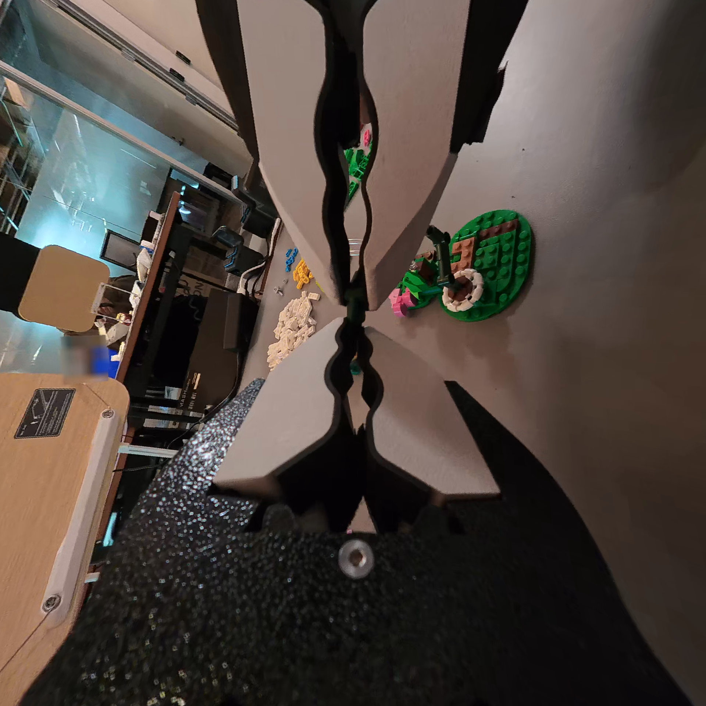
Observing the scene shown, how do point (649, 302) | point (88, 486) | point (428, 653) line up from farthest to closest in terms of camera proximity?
point (88, 486), point (649, 302), point (428, 653)

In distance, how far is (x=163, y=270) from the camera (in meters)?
1.673

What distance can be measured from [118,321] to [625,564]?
212.3cm

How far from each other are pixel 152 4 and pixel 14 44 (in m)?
1.457

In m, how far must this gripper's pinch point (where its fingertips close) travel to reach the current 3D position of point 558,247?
0.132

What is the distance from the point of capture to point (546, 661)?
0.040m

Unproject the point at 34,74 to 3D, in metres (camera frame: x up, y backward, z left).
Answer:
(2.886, -3.065, 3.301)

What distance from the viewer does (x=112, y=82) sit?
3562mm

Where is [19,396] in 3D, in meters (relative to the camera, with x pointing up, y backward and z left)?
(-0.054, -0.370, 0.416)

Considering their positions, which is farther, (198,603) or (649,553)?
(649,553)

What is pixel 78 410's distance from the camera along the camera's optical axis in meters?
0.382

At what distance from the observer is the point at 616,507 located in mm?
126

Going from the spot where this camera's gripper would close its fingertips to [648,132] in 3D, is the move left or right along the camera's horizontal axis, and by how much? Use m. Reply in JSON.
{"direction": "right", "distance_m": 0.150}

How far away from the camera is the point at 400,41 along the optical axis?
7.7 centimetres

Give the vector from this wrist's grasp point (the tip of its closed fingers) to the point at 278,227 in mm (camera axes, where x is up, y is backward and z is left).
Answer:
(221, -403, 138)

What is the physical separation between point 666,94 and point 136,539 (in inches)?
10.83

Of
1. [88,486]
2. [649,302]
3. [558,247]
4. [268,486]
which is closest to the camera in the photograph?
[268,486]

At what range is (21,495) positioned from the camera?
311 millimetres

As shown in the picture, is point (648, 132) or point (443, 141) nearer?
point (443, 141)

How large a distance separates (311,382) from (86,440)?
1.400ft

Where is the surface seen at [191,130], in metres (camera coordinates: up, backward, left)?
(3.054, -4.069, 2.220)

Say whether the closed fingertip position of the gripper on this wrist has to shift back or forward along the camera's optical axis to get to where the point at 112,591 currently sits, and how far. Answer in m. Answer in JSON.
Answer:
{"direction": "back", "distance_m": 0.095}

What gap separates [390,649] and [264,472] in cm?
3.8

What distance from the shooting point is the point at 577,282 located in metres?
0.159

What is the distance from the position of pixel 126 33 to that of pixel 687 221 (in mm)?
5170

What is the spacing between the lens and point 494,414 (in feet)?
0.574
